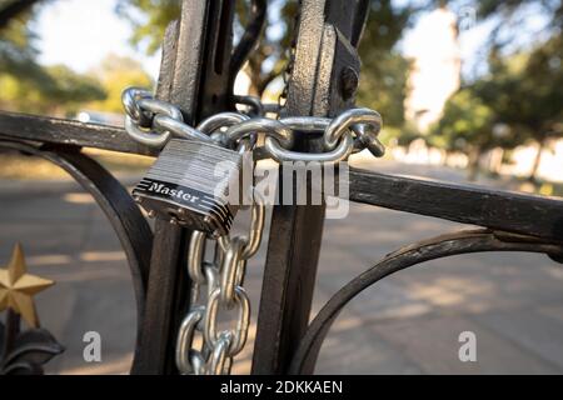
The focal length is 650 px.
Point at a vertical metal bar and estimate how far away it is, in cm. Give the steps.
Position in the image: (162, 300)
Edges: (152, 374), (173, 225)
Apparent size = √((173 − 152)² + (374 − 225)²) = 150 px
True size ≈ 8.9 cm
Distance from the camera = focal length × true size / apparent size = 650 × 8.9 / 150 = 38.6 cm
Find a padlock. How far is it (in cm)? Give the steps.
Position in the image: (193, 185)
Edges: (139, 183), (240, 189)
Apparent size = √((240 − 139)² + (189 − 183)²) = 101 px
True size ≈ 4.8 cm
Distance from the camera = focal length × true size / apparent size = 650 × 4.8 / 101 = 30.9 cm
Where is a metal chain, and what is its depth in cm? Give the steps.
Position in the image: (238, 248)
Edges: (188, 373), (268, 105)
Apparent size = √((268 − 188)² + (373 − 105)²) = 280 px
True size ≈ 14.8 cm
Distance from the camera = focal length × true size / apparent size = 650 × 14.8 / 280 = 34.4 cm
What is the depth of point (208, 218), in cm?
30.2
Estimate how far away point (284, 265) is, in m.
0.360
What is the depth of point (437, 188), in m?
0.311
